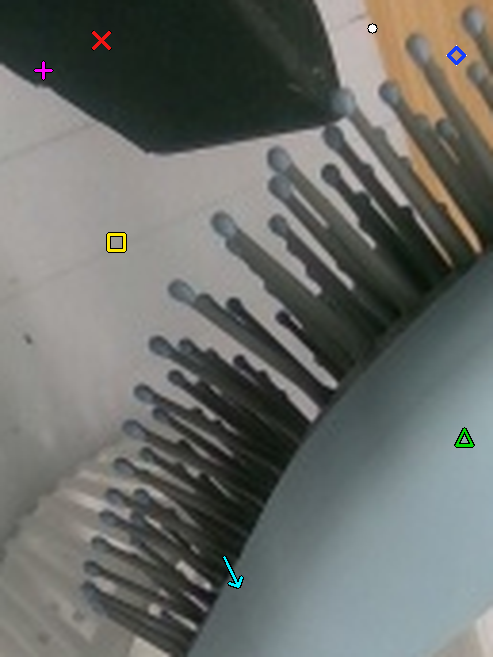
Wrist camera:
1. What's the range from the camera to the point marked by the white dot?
29.5 centimeters.
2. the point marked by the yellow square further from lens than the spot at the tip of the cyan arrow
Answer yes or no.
Yes.
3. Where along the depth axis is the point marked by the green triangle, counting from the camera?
6.7 centimeters.
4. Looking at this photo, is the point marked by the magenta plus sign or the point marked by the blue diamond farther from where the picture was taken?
The point marked by the blue diamond.
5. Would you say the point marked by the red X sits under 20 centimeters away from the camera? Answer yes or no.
Yes.
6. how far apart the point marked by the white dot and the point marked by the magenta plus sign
23.2 centimeters.
